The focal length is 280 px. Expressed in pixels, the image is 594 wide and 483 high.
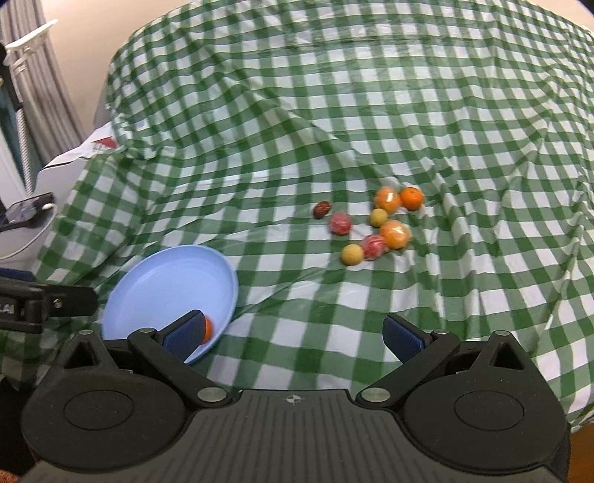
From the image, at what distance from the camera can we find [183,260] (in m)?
0.38

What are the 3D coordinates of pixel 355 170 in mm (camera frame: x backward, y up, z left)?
(-451, 133, -102)

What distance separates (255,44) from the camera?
0.49m

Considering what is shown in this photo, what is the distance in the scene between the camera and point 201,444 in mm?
40

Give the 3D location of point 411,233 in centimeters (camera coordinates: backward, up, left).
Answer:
(-35.2, 2.1, -15.8)

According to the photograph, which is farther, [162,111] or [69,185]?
[162,111]

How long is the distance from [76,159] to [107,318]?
36.8cm

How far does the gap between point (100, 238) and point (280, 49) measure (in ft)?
1.70

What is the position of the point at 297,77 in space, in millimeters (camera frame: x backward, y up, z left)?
(-498, 356, -6)

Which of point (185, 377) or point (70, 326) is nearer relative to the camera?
point (185, 377)

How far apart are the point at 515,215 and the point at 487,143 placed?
0.585 feet

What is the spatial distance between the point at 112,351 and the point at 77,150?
0.61 meters

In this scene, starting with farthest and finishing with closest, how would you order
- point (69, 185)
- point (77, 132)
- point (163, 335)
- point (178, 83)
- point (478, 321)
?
1. point (77, 132)
2. point (178, 83)
3. point (69, 185)
4. point (478, 321)
5. point (163, 335)

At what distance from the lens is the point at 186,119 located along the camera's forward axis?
55.3 centimetres

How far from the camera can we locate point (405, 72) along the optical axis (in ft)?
1.56

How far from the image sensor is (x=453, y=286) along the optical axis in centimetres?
28.6

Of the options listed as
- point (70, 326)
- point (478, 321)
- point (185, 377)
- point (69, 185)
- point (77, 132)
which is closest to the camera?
point (185, 377)

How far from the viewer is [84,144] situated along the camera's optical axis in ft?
1.52

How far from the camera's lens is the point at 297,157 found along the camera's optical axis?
504 millimetres

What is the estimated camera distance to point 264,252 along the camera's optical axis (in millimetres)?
382

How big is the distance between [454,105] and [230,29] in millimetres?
520

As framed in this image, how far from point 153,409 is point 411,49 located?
68.8 centimetres

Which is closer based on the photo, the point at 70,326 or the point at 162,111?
the point at 70,326
